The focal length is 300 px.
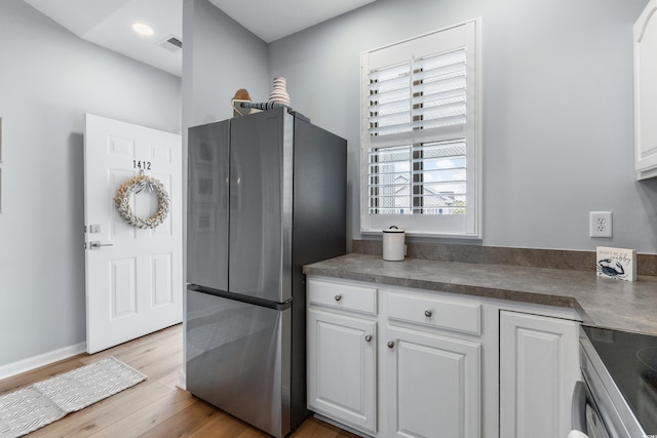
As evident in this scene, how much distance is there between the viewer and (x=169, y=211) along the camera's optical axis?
3.05 metres

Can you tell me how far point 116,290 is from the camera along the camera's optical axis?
2.65m

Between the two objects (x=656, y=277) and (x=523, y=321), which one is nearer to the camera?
(x=523, y=321)

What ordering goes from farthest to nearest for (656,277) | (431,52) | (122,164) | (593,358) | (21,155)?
1. (122,164)
2. (21,155)
3. (431,52)
4. (656,277)
5. (593,358)

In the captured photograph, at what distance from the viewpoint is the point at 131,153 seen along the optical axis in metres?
2.77

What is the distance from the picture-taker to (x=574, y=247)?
1532 millimetres

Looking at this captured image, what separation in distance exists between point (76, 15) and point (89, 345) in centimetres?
263

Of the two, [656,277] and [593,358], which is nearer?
[593,358]

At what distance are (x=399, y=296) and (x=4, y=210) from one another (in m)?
2.86

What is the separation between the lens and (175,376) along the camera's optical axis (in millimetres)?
2201

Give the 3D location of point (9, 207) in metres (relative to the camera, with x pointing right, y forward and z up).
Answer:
(-2.36, 2.21, 0.08)

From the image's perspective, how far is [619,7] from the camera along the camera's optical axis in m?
1.44

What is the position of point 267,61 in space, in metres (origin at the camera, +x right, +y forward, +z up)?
(-0.53, 2.60, 1.38)

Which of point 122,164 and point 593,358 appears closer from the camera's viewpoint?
point 593,358

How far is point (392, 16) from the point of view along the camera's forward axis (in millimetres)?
2025

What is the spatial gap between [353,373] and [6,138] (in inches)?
115

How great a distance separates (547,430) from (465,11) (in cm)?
214

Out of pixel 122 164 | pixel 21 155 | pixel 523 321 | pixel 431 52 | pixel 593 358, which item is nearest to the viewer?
pixel 593 358

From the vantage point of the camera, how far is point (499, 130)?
1.70 meters

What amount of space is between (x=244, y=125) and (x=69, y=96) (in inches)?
78.7

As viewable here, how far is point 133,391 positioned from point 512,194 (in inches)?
107

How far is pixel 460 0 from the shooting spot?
71.1 inches

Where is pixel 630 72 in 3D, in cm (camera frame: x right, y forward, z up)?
(144, 141, 70)
